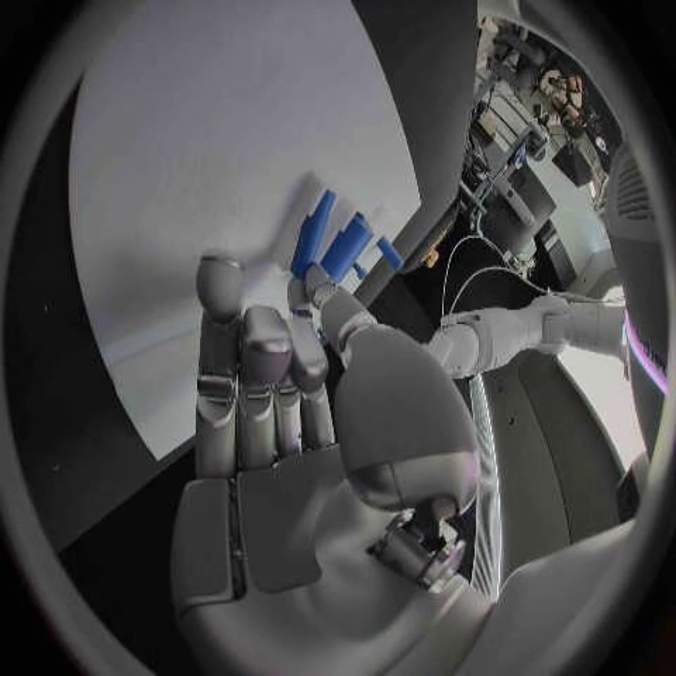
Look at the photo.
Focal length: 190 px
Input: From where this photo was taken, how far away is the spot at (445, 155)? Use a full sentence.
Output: Relative to the camera, the spot at (445, 155) sits at a depth of 20.9 cm.
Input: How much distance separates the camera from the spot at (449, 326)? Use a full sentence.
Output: The scene depth at the spot at (449, 326) is 35.0 cm.
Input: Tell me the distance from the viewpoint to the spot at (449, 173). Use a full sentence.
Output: The distance from the camera to the spot at (449, 173) is 28.3 cm.
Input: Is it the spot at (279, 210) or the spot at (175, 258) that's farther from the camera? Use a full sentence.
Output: Of the spot at (279, 210) and the spot at (175, 258), the one sitting further away is the spot at (279, 210).
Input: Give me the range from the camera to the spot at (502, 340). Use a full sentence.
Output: Seen from the camera, the spot at (502, 340) lies at a depth of 30.0 cm.
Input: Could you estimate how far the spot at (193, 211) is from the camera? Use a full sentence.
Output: The spot at (193, 211) sits 6.5 cm from the camera.
